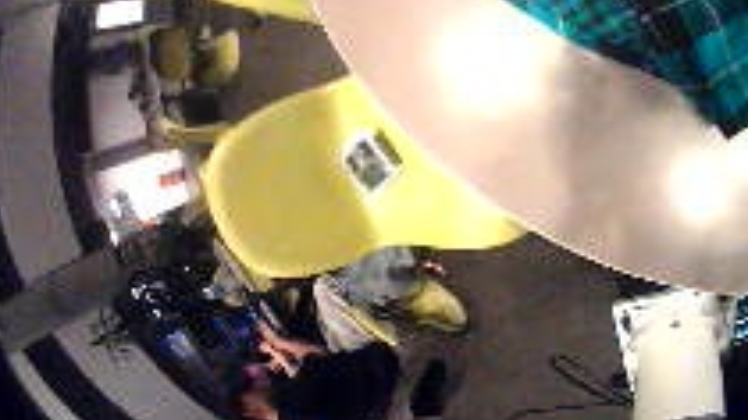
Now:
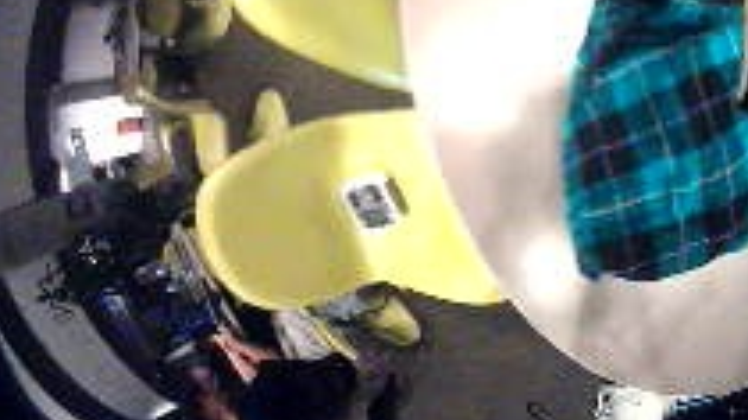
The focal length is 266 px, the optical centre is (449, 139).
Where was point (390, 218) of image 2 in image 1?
[386, 172]
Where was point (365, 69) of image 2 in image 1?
[308, 9]
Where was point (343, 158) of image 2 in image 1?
[335, 124]
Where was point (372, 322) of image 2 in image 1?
[416, 310]
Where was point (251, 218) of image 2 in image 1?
[254, 188]
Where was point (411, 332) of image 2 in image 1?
[456, 315]
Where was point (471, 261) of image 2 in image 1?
[469, 198]
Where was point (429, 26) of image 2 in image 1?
out of view
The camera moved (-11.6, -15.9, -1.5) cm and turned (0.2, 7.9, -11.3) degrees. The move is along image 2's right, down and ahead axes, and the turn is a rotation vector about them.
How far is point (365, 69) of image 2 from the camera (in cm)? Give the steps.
In image 1: (308, 9)
Lens distortion: too large to triangulate
Estimated depth ≈ 36.7 cm
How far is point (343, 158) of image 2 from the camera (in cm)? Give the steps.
In image 1: (335, 124)
Lens distortion: small
Without the rotation = (335, 124) rotated by (-0.2, -7.9, 11.3) degrees = (294, 96)
Shift in y = 96 - 158 = -62 px
Pixels from centre = 96 - 139 = -43 px
Depth = (focal length * move down - pixels from centre * move ahead) / shift = (266 * (-15.9) - (-43) * (-1.5)) / (-62) = (-4229.4 - 64.5) / (-62) = -4293.9 / (-62) = 69.3 cm
